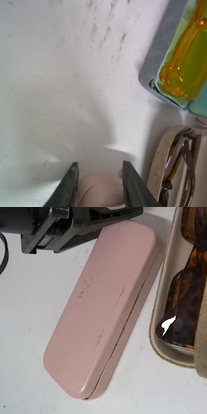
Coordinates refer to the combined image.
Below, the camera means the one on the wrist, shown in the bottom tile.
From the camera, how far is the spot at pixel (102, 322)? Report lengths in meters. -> It's 0.239 meters away.
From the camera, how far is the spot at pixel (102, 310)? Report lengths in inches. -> Depth: 9.5 inches.
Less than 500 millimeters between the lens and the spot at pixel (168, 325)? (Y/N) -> Y
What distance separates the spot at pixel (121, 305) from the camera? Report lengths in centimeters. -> Approximately 22.9 centimeters.
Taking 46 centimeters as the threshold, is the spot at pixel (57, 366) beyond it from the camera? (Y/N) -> N
